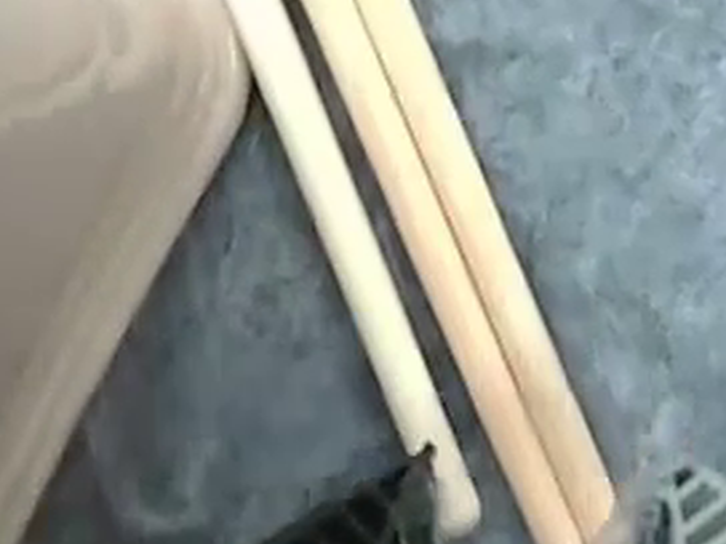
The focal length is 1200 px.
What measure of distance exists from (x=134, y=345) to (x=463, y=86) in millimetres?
53

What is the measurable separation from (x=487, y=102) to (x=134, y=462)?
0.06 m

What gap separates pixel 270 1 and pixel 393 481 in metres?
0.06

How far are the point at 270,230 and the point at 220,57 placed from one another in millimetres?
22

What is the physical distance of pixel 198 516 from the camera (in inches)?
6.16

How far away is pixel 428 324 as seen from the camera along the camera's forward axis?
146mm

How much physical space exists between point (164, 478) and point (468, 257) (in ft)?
0.16

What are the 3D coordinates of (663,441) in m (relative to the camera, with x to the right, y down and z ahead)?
(0.036, 0.020, 0.142)

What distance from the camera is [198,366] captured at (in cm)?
15.4

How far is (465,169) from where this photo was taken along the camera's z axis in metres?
0.14

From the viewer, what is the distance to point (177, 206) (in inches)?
5.59

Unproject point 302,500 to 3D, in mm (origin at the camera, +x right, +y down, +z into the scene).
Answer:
(-8, 29, 153)

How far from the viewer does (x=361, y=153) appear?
5.69 inches

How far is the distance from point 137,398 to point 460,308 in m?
0.04

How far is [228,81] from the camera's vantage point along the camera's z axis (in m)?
0.14

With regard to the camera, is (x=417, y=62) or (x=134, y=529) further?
(x=134, y=529)

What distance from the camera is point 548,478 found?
142 mm

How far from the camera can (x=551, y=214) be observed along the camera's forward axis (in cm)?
14.1

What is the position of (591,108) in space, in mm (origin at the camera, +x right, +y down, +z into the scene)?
(26, -19, 138)
